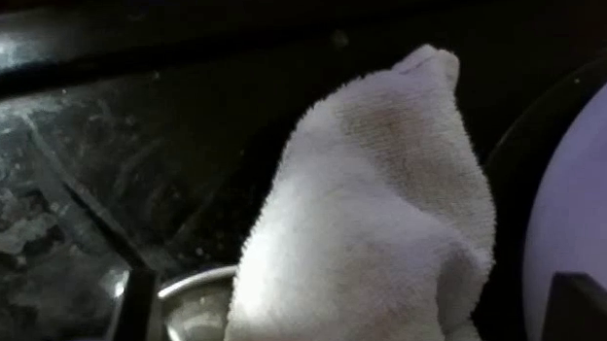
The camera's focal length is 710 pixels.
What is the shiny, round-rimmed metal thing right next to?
It is right next to the lower left side of the cloth.
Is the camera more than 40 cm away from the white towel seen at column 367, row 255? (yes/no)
No.
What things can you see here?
A pale towel, a shiny metal rim, a rounded pale object, a dark surface and dark gripper tips.
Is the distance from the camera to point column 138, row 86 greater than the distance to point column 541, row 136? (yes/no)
No.
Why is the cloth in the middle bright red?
The cloth isn't red; it's whitish with some brownish discoloration.
